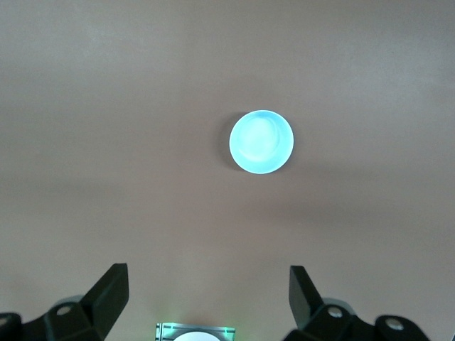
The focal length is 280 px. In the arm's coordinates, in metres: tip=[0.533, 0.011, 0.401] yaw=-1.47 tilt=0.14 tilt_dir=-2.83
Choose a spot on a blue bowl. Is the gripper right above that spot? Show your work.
Blue bowl: at (261, 141)
Spot straight below the gripper: (215, 150)
Gap right in the picture: about 0.092 m
Gap up in the picture: about 0.017 m
Picture right, in the arm's axes = (cos(yaw), sin(yaw)) = (cos(-1.47), sin(-1.47)) = (0.101, -0.995)
Picture up, in the arm's axes = (-sin(yaw), cos(yaw)) = (0.995, 0.101)
Move = gap right * picture right + gap up * picture up = 0.092 * (0.101, -0.995) + 0.017 * (0.995, 0.101) = (0.026, -0.090) m
Target = tip + move = (0.533, 0.011) + (0.026, -0.090) = (0.559, -0.079) m
Length of the move = sqrt(0.026^2 + (-0.090)^2) = 0.094 m
Lined up (within 0.02 m)? 0.094 >= 0.02, so no
